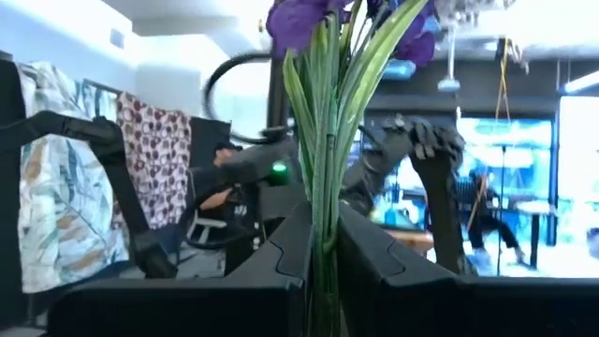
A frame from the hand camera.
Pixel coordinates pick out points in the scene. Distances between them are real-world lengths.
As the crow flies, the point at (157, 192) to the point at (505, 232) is 4.0 meters.
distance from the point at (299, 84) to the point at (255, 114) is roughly 4.2 meters
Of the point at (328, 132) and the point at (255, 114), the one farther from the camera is the point at (255, 114).
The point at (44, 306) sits 2.0 meters from the camera.
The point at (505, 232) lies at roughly 3.6 meters from the camera.
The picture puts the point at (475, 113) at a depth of 4.2 meters.
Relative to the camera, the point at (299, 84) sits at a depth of 0.1 meters.
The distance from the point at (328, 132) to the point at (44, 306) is 2.8 meters.
